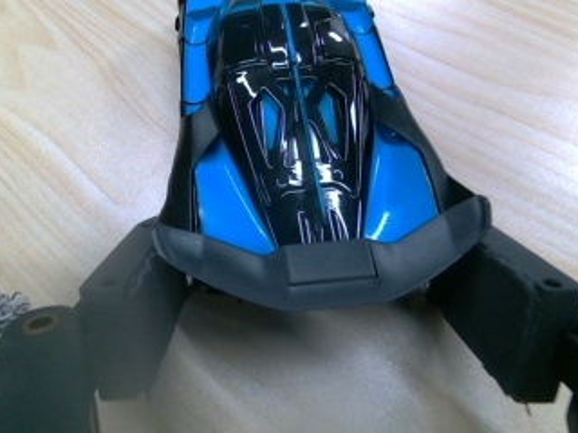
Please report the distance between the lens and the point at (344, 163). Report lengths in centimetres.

9.2 cm

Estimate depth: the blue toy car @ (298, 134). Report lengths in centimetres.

9.5 cm

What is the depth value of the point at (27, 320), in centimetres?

5.9 cm

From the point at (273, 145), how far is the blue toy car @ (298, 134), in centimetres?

1.0 cm

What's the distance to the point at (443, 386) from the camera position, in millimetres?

95 mm

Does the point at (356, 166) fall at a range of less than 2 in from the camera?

no

